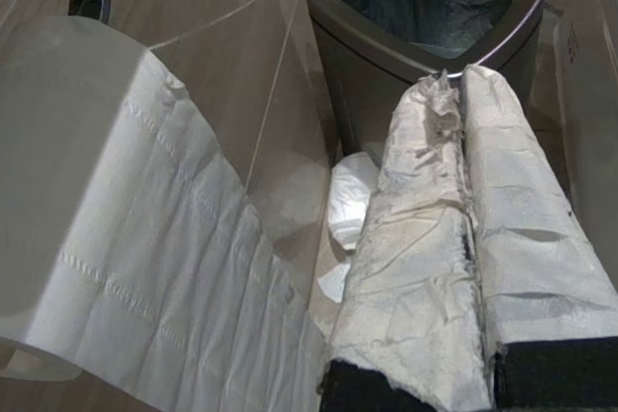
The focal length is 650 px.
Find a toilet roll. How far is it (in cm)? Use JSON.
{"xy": [78, 252], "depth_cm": 18.8}
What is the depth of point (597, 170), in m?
0.738
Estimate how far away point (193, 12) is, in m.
0.462
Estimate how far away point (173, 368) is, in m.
0.243
